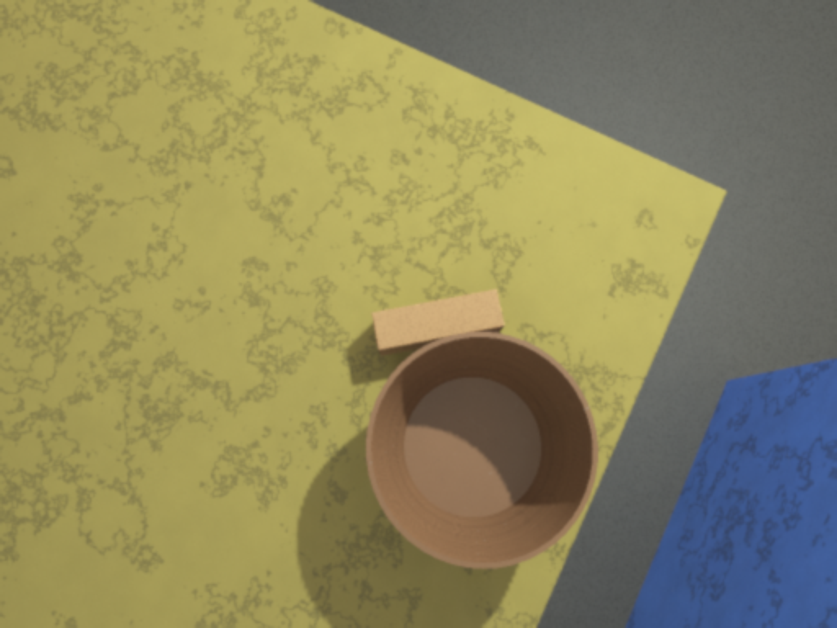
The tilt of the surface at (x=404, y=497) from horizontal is 74°.
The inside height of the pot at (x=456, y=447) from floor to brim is 9.5 cm.
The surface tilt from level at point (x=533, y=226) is 0°.
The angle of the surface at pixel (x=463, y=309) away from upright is 90°.
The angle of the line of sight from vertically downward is 11°.
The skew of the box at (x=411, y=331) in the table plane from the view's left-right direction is 11°.
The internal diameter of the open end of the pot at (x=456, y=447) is 17.4 cm.
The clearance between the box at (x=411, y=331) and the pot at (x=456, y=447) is 1.8 cm.
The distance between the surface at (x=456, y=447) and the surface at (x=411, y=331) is 11.7 cm.
